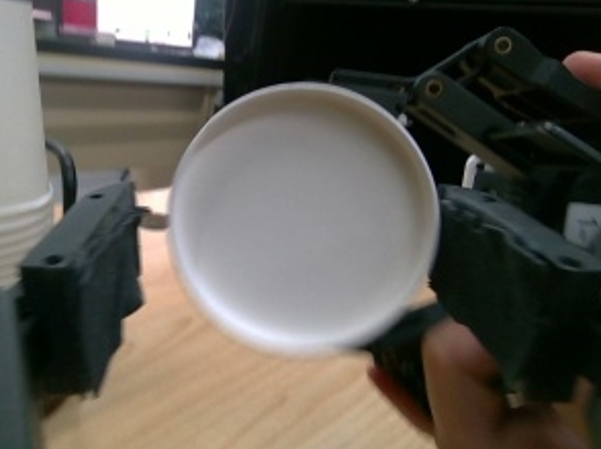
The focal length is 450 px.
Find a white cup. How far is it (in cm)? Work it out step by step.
Position in the image: (305, 217)
Opposite edges: (304, 84), (304, 354)
Size in the image = 354 - 84 = 270 px
Real size ≈ 5.4 cm
Depth = focal length × real size / size in the image = 450 × 5.4 / 270 = 9.0 cm
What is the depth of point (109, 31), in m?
1.799
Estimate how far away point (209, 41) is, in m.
2.046
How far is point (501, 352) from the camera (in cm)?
7.4
